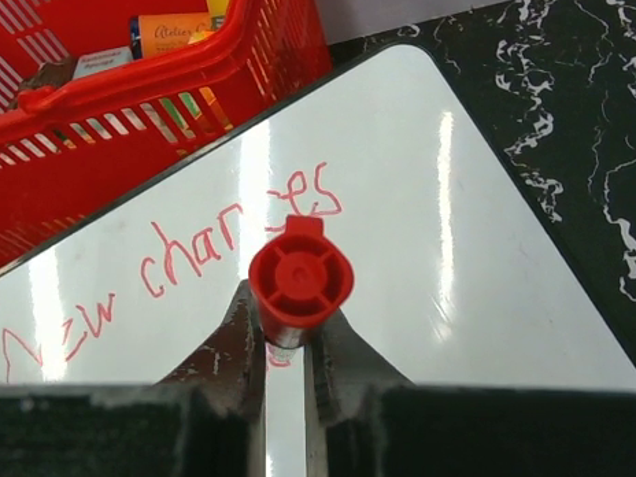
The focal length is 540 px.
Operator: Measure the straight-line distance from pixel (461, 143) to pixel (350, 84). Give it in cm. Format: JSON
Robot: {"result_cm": 7.1}
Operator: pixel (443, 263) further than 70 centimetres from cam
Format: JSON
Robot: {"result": false}
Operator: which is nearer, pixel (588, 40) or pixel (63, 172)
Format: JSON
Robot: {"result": "pixel (63, 172)"}
